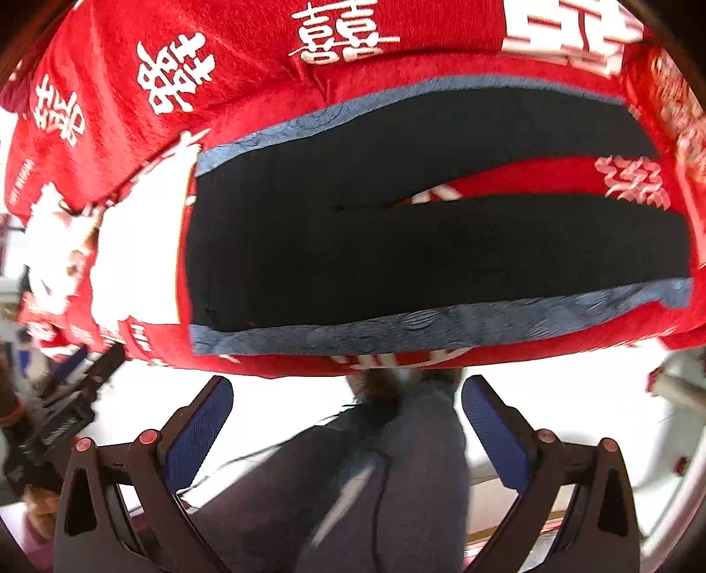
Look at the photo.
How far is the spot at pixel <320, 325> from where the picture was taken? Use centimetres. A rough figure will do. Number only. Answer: 32
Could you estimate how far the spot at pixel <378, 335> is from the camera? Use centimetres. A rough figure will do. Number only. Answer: 31
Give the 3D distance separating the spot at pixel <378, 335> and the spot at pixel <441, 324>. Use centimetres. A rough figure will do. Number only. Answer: 7
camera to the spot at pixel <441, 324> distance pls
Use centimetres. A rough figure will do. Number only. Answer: 29
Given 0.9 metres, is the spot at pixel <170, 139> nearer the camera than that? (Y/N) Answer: Y
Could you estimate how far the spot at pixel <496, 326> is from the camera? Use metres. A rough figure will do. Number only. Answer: 0.27
